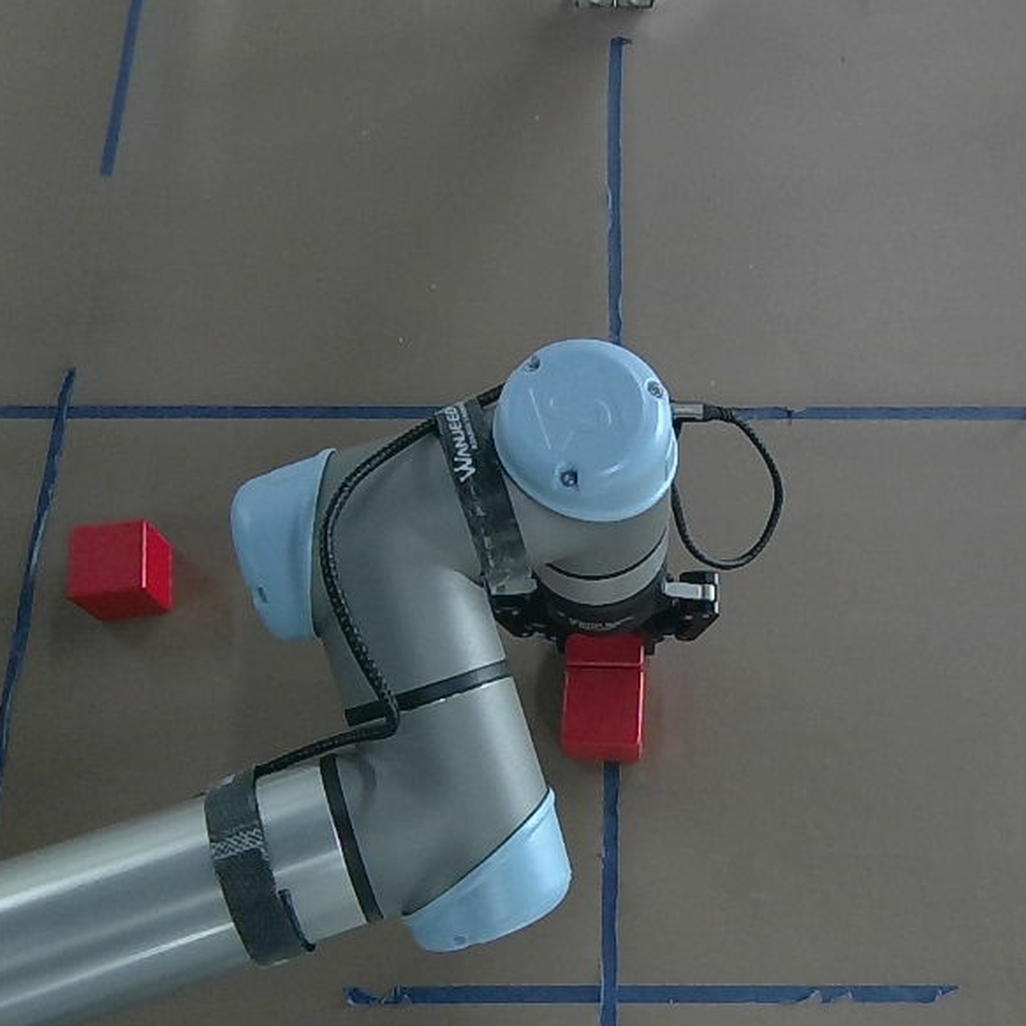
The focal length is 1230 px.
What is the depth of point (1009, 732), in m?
0.82
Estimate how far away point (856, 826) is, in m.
0.79
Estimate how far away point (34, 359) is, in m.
0.91
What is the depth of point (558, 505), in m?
0.52
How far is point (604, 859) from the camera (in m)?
0.79
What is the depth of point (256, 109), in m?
0.99
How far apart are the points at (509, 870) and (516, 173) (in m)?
0.64
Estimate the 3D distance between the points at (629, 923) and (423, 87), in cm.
67.5
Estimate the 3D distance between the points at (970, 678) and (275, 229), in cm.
61.7
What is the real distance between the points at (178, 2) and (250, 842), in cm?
80.7
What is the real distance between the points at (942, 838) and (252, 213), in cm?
68.8
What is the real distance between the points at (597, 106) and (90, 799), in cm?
64.1
